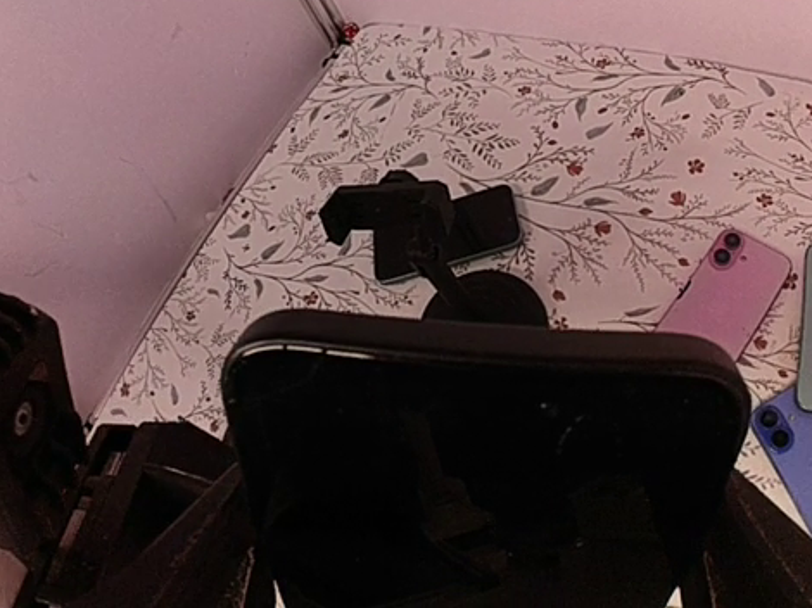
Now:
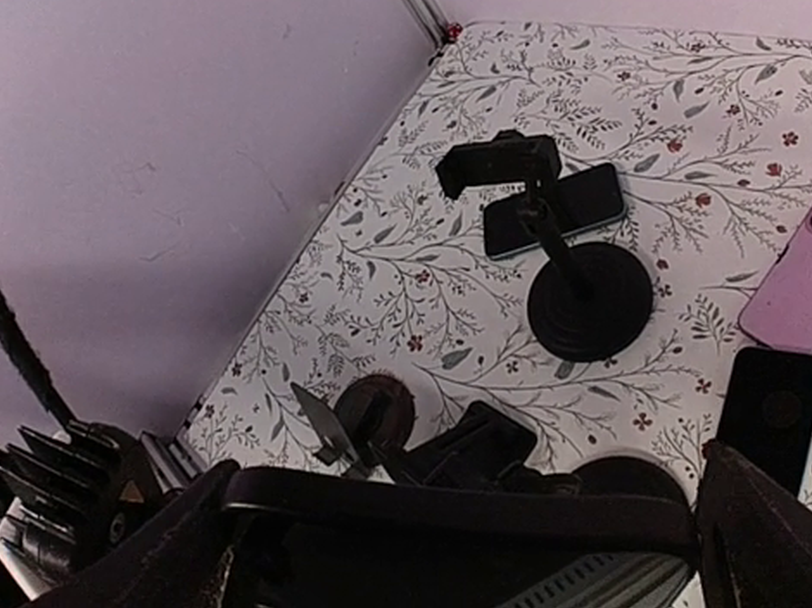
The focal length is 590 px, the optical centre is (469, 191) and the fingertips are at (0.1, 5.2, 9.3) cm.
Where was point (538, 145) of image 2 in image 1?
[428, 195]
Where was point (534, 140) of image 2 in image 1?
[424, 187]
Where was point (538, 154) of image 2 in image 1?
[428, 205]
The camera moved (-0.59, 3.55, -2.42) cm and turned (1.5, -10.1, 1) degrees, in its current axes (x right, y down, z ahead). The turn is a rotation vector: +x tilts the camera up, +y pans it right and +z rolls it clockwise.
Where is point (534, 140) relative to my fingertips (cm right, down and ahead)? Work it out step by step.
Same point in image 1: (424, 187)
Lens distortion: small
Without the rotation = (424, 187) rotated by (-1.5, 10.1, -1) degrees = (528, 202)
Disparity in y = 202 - 140 = 62 px
Pixels from centre = 202 - 191 = 11 px
Depth = (focal length × move down - pixels from centre × move ahead) / disparity = (590 × 3.55 - 11 × (-2.42)) / 62 = (2094.5 - (-26.62)) / 62 = 2121.12 / 62 = 34.2 cm
Right of the camera = (x - centre x) × depth / focal length = (534 - 469) × 34.2 / 590 = 3.8 cm
Down from the camera = (y - centre y) × depth / focal length = (140 - 191) × 34.2 / 590 = -3.0 cm
From the fingertips = (right, down, depth) - fingertips = (3.8, -3.0, 34.2) - (0.1, 5.2, 9.3) = (3.7, -8.2, 24.9) cm
Would the fingertips close on that exact spot? no
